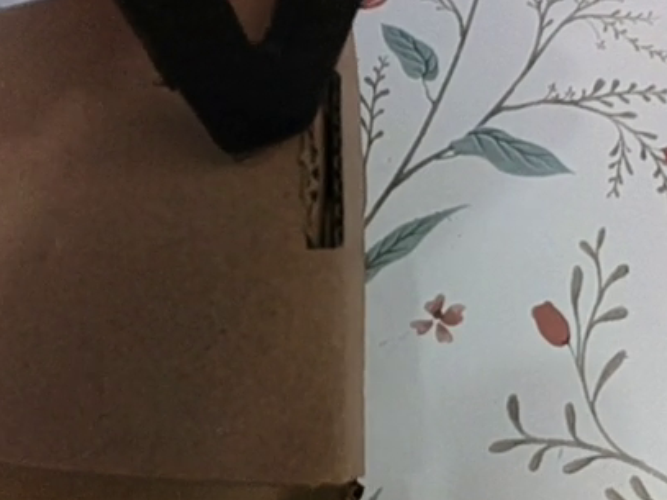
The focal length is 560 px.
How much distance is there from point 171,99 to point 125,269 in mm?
29

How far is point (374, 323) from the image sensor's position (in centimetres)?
12.2

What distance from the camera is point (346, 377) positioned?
0.069m

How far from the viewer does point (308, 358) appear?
69mm

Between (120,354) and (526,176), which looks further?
(526,176)

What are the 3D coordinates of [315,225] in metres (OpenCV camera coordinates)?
(-0.002, -0.003, 0.076)

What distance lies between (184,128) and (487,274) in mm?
75

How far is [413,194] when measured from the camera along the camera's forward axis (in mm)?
132

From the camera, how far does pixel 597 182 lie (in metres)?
0.129

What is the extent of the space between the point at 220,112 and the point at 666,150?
0.398 feet

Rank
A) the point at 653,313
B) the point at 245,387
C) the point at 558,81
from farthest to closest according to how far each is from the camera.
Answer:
the point at 558,81
the point at 653,313
the point at 245,387

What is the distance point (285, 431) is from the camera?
6.7cm

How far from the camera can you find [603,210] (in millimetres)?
126

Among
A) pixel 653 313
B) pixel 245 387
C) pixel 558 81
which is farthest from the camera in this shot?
pixel 558 81

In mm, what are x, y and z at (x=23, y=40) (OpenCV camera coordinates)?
(-61, -42, 94)

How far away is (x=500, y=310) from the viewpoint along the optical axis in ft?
0.394

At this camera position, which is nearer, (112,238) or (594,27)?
(112,238)

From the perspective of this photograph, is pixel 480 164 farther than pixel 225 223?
Yes

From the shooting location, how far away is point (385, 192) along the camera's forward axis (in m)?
0.133

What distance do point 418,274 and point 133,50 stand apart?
77 mm

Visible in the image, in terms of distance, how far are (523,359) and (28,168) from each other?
0.105 metres

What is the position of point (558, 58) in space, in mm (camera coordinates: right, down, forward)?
(63, -55, 144)

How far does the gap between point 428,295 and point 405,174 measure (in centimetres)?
3.1
